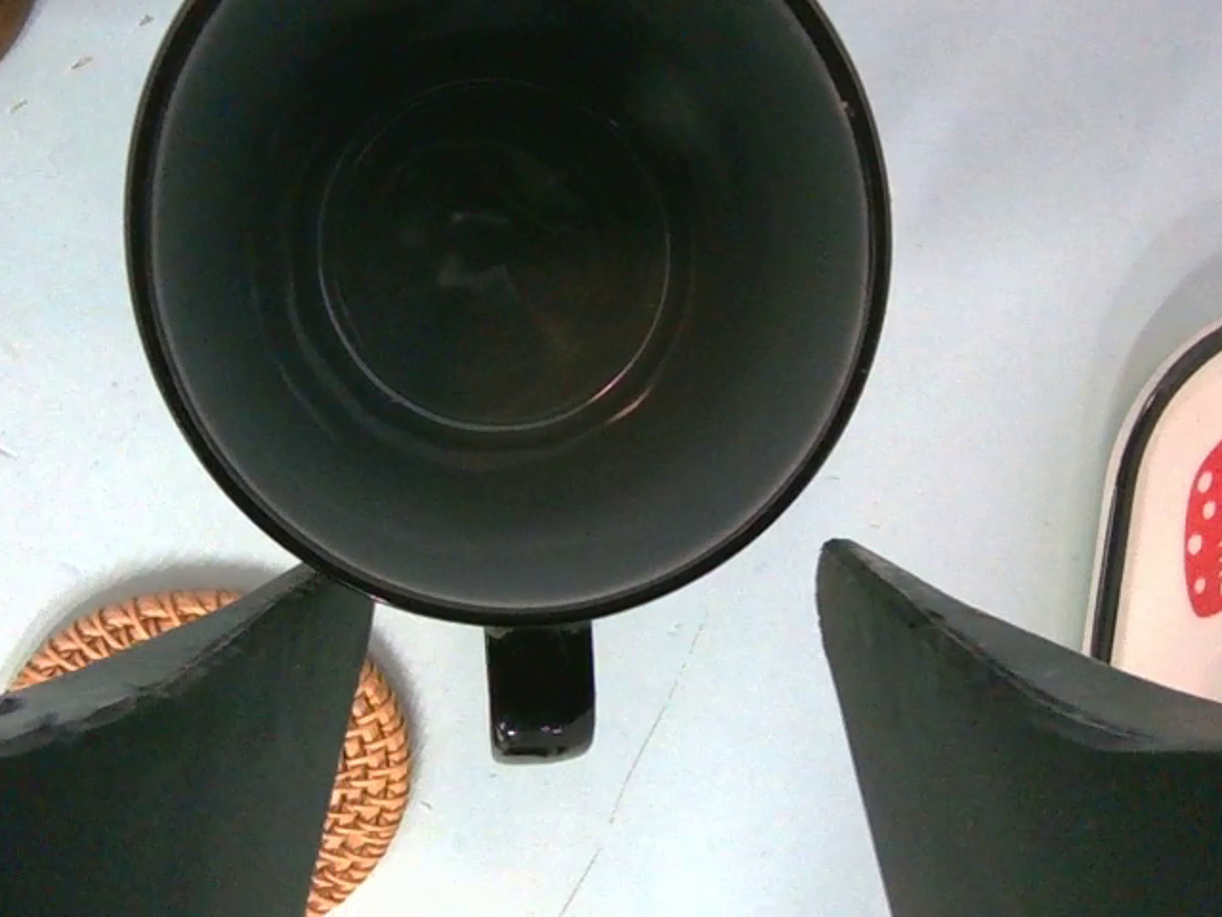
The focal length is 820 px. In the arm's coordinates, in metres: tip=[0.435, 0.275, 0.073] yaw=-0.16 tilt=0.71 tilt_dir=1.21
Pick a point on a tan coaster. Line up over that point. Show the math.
Tan coaster: pixel (373, 765)
Where the gripper would land: (557, 491)
Gap right in the image ≈ -0.048 m
Gap up in the image ≈ -0.068 m
Image right, in the arm's axes = (cos(yaw), sin(yaw)) = (cos(-0.16), sin(-0.16)) = (0.987, -0.159)
Image up, in the arm's axes = (-sin(yaw), cos(yaw)) = (0.159, 0.987)
Move = gap right · image right + gap up · image up = -0.048 · (0.987, -0.159) + (-0.068) · (0.159, 0.987) = (-0.058, -0.059) m
Goal = tip + move = (0.435, 0.275) + (-0.058, -0.059) = (0.377, 0.216) m
Length of the move = √((-0.058)² + (-0.059)²) = 0.083 m
Lined up before the move (within 0.02 m)? 0.083 ≥ 0.02, so no
